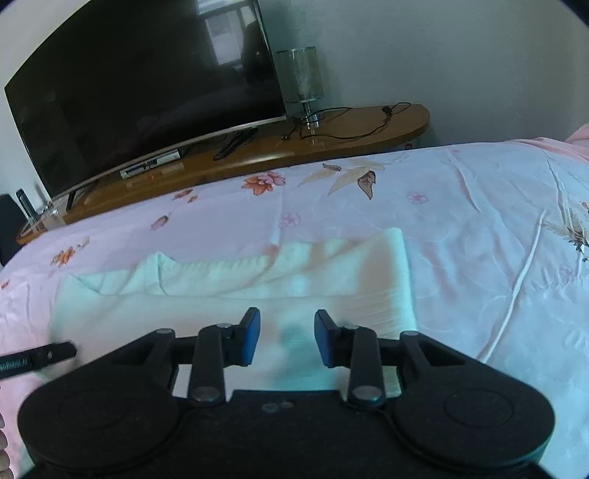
1. Range to the cloth at pixel (x=228, y=290)? I need it in centimeters. Tell me briefly.
24.5 centimeters or so.
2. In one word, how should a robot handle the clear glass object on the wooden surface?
Gently
3. Quick one: depth of the spot at (x=451, y=306)? I need it in centimeters. Tell me briefly.
Around 18.5 centimeters.
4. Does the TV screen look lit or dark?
The TV screen is dark.
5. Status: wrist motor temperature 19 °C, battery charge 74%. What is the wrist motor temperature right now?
The wrist motor temperature is 19 °C.
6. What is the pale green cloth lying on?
The pale green cloth is lying on a flower-patterned sheet.
7. distance camera the spot at (x=161, y=140)
I need it in centimeters. Tell me briefly.
Estimated at 82.3 centimeters.
